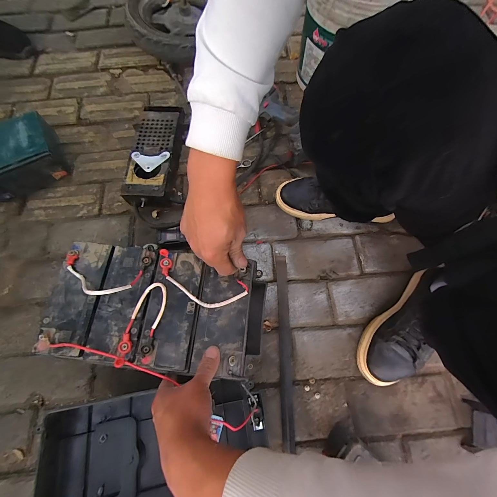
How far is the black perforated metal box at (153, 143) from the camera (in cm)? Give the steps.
Edges: (157, 106), (143, 206)
Physical span ≈ 26.2 cm
Span in the image = sqrt((157 - 143)^2 + (206 - 106)^2) = 101 px
Focal length ≈ 250 px
Distance = focal length * physical span / span in the image = 250 * 26.2 / 101 = 64.9 cm
